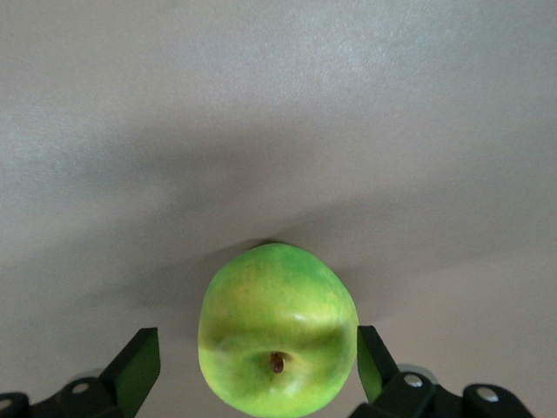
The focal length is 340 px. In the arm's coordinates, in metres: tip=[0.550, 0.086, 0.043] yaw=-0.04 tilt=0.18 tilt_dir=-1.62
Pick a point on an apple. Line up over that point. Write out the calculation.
Apple: pixel (277, 326)
Where the gripper would land: (258, 333)
Error right in the image ~ 0.009 m
Error up in the image ~ 0.017 m
Image right, in the arm's axes = (cos(yaw), sin(yaw)) = (cos(-0.04), sin(-0.04)) = (0.999, -0.040)
Image up, in the arm's axes = (-sin(yaw), cos(yaw)) = (0.040, 0.999)
Move = error right * image right + error up * image up = 0.009 * (0.999, -0.040) + 0.017 * (0.040, 0.999) = (0.010, 0.017) m
New position = tip + move = (0.550, 0.086) + (0.010, 0.017) = (0.560, 0.103) m
Distance to move = sqrt(0.010**2 + 0.017**2) = 0.01972 m
Lined up already (within 0.02 m)? 0.01972 < 0.02, so yes
